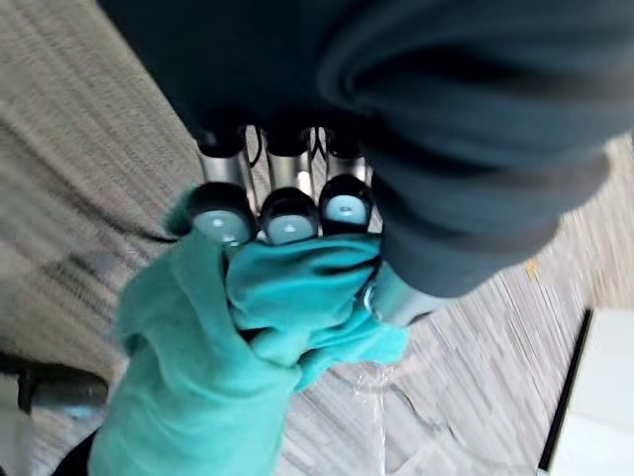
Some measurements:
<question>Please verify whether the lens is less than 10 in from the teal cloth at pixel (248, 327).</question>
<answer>yep</answer>
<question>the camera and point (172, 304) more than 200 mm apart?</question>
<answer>nope</answer>
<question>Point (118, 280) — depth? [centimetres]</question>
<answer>46.7 cm</answer>
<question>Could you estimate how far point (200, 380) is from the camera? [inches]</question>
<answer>5.7 in</answer>
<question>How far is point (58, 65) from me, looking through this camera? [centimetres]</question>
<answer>40.8 cm</answer>
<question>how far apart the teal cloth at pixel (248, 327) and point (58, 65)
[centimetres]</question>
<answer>51.6 cm</answer>
